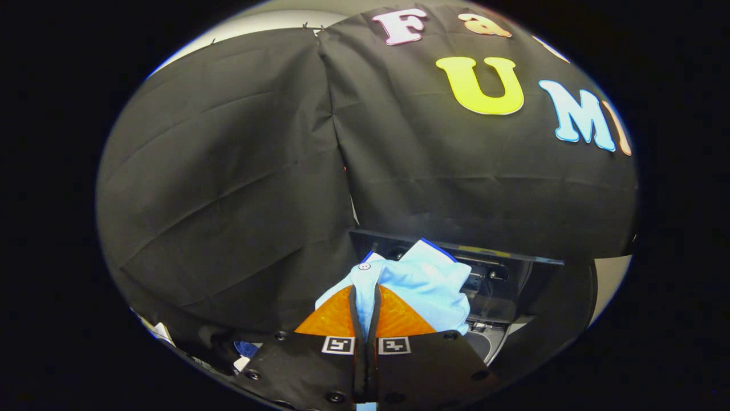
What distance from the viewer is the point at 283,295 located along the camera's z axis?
70.8 centimetres

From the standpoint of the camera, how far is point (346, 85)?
597mm

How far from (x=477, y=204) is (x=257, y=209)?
0.835 metres

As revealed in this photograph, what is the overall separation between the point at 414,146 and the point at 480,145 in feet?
0.843

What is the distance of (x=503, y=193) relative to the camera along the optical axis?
594 millimetres

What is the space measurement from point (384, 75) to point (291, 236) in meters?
0.834

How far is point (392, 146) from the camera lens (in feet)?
2.252

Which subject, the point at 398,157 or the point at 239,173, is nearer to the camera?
the point at 239,173

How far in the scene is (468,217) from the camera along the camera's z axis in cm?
71.0

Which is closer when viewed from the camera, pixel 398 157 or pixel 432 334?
pixel 432 334

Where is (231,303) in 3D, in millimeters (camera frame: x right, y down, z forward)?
(-581, 431, 522)

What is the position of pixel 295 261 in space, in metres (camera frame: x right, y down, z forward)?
(-0.317, 0.231, 0.716)

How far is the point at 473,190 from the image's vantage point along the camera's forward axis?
25.70 inches

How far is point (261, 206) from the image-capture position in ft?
1.915

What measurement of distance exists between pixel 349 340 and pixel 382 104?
776 mm

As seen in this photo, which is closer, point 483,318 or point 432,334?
point 432,334

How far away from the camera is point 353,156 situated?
71.6 centimetres
